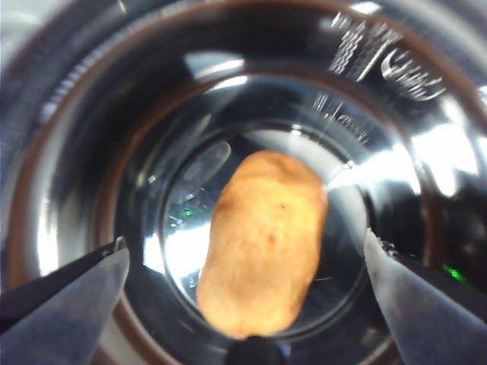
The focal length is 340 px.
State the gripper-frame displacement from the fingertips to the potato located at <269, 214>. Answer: Right by 0.009 m / up by 0.003 m / forward by 0.023 m
